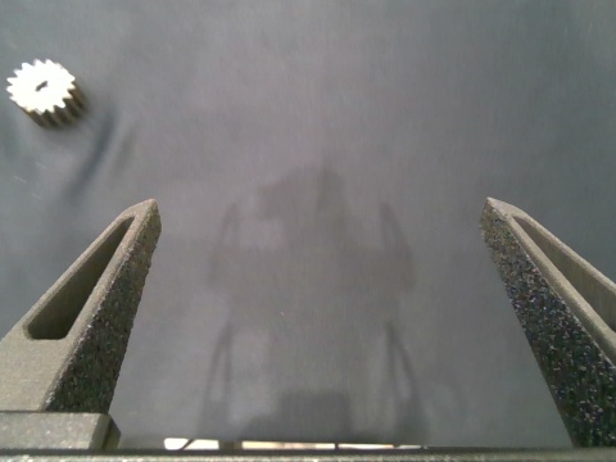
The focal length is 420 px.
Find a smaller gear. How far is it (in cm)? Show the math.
Location: (46, 94)
Edges: (28, 113), (69, 72)
Size in pixels = √((69 - 28)² + (113 - 72)²) = 58 px
True size ≈ 4.0 cm
Distance from the camera = focal length · true size / size in pixels = 420 · 4.0 / 58 = 29.0 cm
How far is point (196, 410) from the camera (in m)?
0.24
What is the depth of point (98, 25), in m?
0.34
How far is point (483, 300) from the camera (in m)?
0.26
